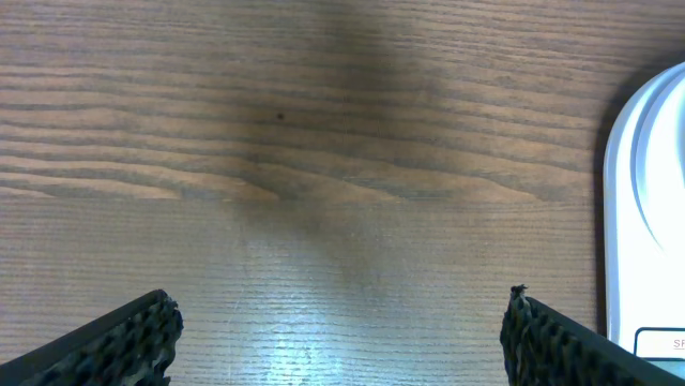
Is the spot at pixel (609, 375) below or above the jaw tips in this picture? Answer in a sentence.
In the picture, the spot at pixel (609, 375) is below the jaw tips.

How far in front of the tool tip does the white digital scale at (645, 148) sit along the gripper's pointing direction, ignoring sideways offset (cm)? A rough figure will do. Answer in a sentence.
Ignoring sideways offset, the white digital scale at (645, 148) is ahead of the fingertips along the approach axis by 11 centimeters.

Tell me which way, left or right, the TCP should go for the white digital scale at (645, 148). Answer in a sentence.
The lateral correction needed for the white digital scale at (645, 148) is to the right.

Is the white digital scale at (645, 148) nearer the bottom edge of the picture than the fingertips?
No.

